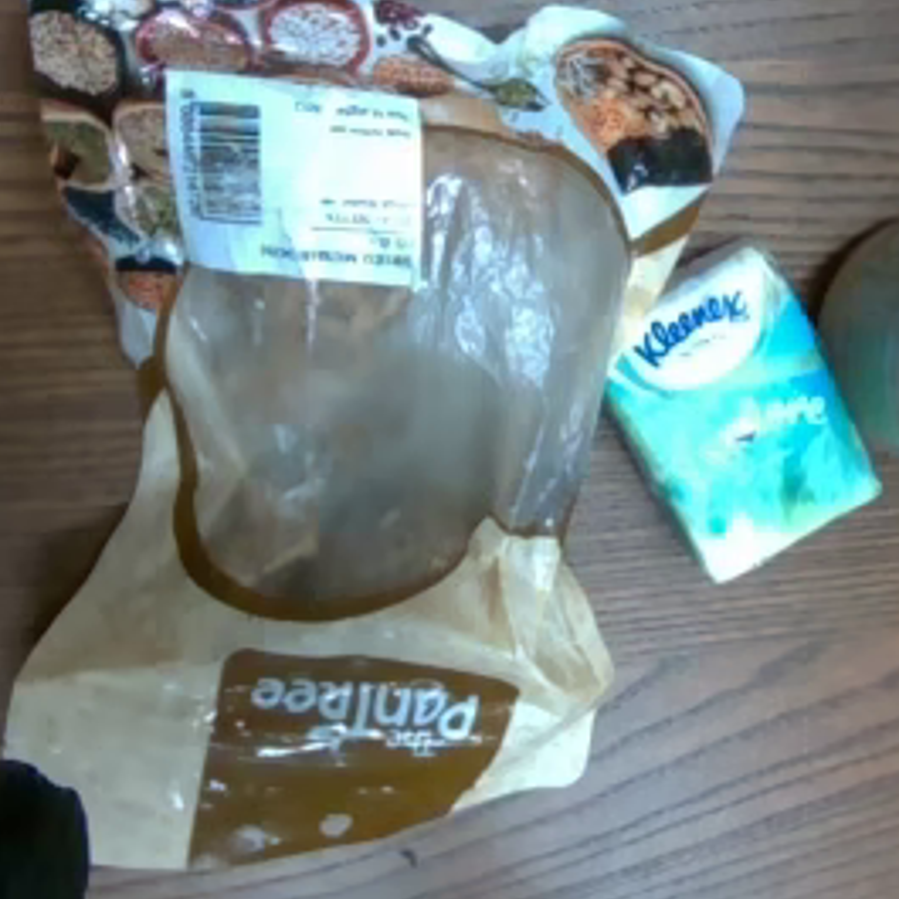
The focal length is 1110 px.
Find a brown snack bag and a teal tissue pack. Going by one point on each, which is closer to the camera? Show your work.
Brown snack bag: at (381, 198), depth ≈ 22.1 cm
Teal tissue pack: at (720, 391), depth ≈ 27.5 cm
Depths: 22.1 < 27.5
Closer: brown snack bag
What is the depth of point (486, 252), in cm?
23.5
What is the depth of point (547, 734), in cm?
28.6
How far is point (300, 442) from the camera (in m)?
0.256
